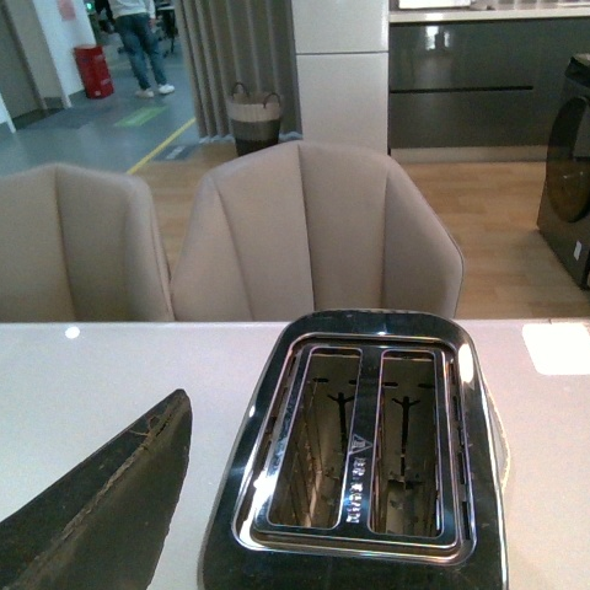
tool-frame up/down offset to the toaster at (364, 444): Down 14 cm.
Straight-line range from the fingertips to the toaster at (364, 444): 19 cm.
